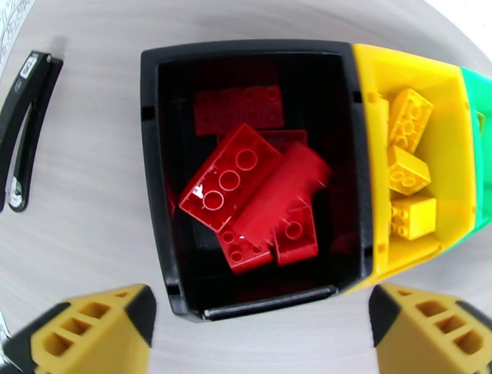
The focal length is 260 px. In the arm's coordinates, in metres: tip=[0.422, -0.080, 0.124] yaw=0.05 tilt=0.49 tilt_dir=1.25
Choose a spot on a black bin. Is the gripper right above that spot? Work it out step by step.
Black bin: pixel (150, 184)
Spot straight below the gripper: (232, 248)
Offset right in the image ~ -0.045 m
Offset up in the image ~ 0.046 m
Image right, in the arm's axes = (cos(yaw), sin(yaw)) = (cos(0.05), sin(0.05)) = (0.999, 0.050)
Image up, in the arm's axes = (-sin(yaw), cos(yaw)) = (-0.050, 0.999)
Move = offset right * image right + offset up * image up = -0.045 * (0.999, 0.050) + 0.046 * (-0.050, 0.999) = (-0.047, 0.044) m
Target = tip + move = (0.422, -0.080) + (-0.047, 0.044) = (0.375, -0.036) m
Distance to move = sqrt((-0.047)**2 + 0.044**2) = 0.064 m
Lined up (within 0.02 m)? 0.064 >= 0.02, so no
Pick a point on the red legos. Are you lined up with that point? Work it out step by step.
Red legos: pixel (230, 178)
Spot straight below the gripper: (232, 248)
Offset right in the image ~ -0.004 m
Offset up in the image ~ 0.049 m
Image right, in the arm's axes = (cos(yaw), sin(yaw)) = (cos(0.05), sin(0.05)) = (0.999, 0.050)
Image up, in the arm's axes = (-sin(yaw), cos(yaw)) = (-0.050, 0.999)
Move = offset right * image right + offset up * image up = -0.004 * (0.999, 0.050) + 0.049 * (-0.050, 0.999) = (-0.006, 0.049) m
Target = tip + move = (0.422, -0.080) + (-0.006, 0.049) = (0.416, -0.031) m
Distance to move = sqrt((-0.006)**2 + 0.049**2) = 0.049 m
Lined up (within 0.02 m)? 0.049 >= 0.02, so no
